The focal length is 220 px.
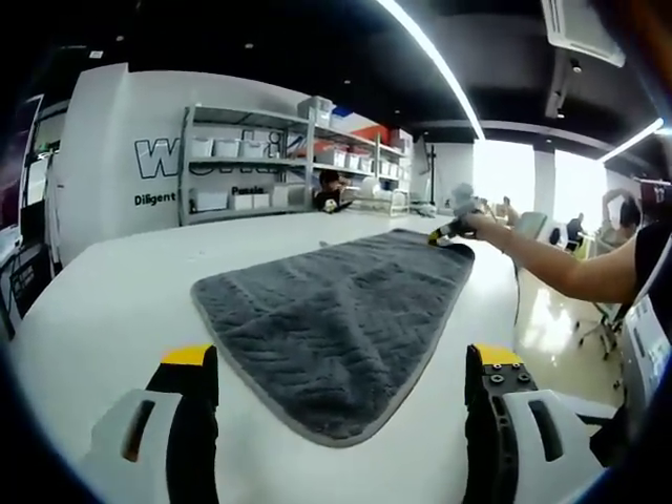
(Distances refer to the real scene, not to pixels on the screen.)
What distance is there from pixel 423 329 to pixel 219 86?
3.34m

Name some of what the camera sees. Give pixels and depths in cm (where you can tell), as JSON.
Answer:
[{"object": "white table", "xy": [95, 305]}, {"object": "grey towel", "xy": [336, 315], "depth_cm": 24.6}]

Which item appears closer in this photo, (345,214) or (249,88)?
(345,214)

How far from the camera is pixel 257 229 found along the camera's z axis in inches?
31.65

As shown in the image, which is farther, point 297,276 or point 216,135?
point 216,135

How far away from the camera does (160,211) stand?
1.89m

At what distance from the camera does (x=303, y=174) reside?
3.31 m

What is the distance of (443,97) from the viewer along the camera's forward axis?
3.25 metres

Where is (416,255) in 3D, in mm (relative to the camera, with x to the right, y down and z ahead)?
(178, 11, 498)

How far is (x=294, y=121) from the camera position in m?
2.44

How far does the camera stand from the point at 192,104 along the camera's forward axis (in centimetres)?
141.0

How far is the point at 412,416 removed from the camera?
119 millimetres

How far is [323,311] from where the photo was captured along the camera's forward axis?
0.25 m

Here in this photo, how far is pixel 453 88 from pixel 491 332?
3526mm

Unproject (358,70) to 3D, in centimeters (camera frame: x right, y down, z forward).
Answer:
(28.6, -279.3, 261.5)

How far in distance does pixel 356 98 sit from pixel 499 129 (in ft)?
12.71

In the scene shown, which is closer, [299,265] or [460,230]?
[299,265]

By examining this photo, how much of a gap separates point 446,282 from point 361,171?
3499 mm
